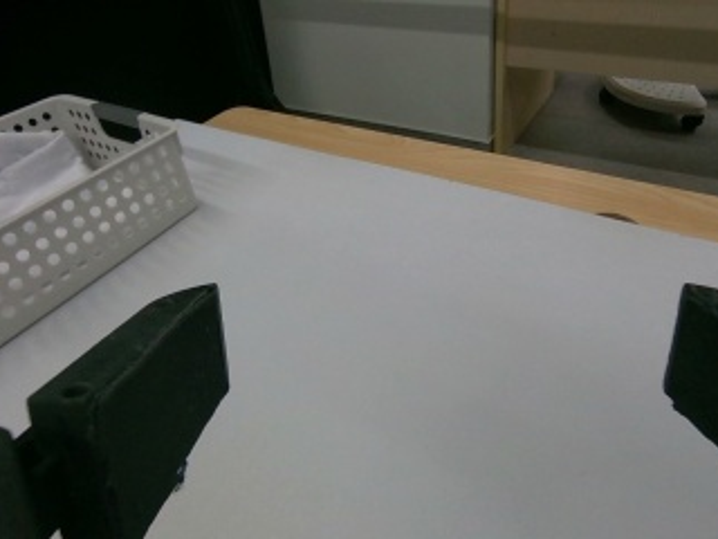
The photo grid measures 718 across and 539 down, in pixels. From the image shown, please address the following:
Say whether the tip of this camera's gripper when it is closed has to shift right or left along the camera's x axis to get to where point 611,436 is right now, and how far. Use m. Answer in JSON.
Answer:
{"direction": "right", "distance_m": 0.118}

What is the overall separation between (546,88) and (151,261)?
1.789m

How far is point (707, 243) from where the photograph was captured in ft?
1.128

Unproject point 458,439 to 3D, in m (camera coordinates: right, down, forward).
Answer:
(0.056, 0.094, 0.266)

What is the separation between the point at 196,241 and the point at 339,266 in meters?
0.144

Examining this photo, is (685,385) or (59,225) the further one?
(59,225)

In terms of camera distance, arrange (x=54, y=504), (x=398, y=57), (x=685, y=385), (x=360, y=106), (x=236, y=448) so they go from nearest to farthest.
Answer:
(x=54, y=504)
(x=685, y=385)
(x=236, y=448)
(x=398, y=57)
(x=360, y=106)

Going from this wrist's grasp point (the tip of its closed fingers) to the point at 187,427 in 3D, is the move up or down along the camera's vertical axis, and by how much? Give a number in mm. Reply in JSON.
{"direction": "down", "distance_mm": 19}

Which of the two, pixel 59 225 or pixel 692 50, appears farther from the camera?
pixel 692 50

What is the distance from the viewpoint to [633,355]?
28.5 centimetres

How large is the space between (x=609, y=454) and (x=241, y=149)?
0.485 m

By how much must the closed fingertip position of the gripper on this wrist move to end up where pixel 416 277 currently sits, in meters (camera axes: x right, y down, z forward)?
(0.026, 0.000, 0.258)

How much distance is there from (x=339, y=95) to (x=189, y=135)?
1253 millimetres

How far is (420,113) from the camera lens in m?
1.638

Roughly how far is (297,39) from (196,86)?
42.8 centimetres

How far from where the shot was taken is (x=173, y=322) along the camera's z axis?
0.078 metres

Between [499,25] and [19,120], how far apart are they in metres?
1.218

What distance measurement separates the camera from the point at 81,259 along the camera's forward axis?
0.414 m

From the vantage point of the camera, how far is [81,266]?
0.414 metres

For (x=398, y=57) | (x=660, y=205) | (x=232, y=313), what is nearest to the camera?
(x=232, y=313)

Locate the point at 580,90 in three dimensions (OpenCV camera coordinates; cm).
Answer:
(88.7, -71.6, 187.7)

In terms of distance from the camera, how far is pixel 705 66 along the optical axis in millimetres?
1120

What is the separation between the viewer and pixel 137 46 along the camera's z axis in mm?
1324

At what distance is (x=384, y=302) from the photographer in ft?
1.164

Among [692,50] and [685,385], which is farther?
[692,50]

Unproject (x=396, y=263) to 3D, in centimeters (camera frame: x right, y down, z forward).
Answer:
(3.0, -0.4, 38.5)

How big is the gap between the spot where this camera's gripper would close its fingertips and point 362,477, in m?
0.182
